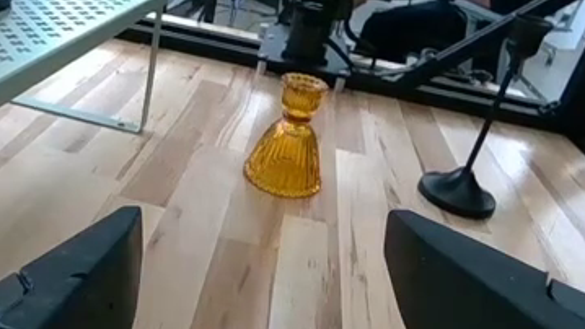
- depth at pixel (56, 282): 2.7 inches
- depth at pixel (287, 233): 16.7 inches
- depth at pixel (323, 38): 29.1 inches
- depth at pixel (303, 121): 18.2 inches
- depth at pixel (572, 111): 30.6 inches
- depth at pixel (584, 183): 25.4 inches
